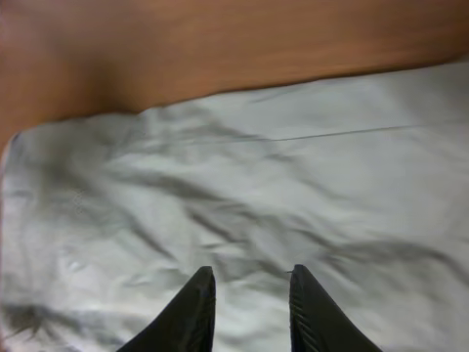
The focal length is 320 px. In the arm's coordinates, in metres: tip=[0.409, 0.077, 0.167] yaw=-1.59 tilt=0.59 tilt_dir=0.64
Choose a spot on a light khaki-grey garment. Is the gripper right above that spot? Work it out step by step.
Light khaki-grey garment: at (383, 179)
Spot straight below the gripper: (336, 223)
Offset right in the picture ≈ 0.035 m
Offset up in the picture ≈ 0.036 m
Picture right, in the arm's axes = (cos(yaw), sin(yaw)) = (cos(-1.59), sin(-1.59)) = (-0.019, -1.000)
Picture up, in the arm's axes = (-sin(yaw), cos(yaw)) = (1.000, -0.019)
Move = offset right × picture right + offset up × picture up = 0.035 × (-0.019, -1.000) + 0.036 × (1.000, -0.019) = (0.035, -0.036) m
New position = tip + move = (0.409, 0.077) + (0.035, -0.036) = (0.444, 0.041) m
Length of the move = √(0.035² + (-0.036)²) = 0.050 m
Lined up (within 0.02 m)? 0.050 ≥ 0.02, so no
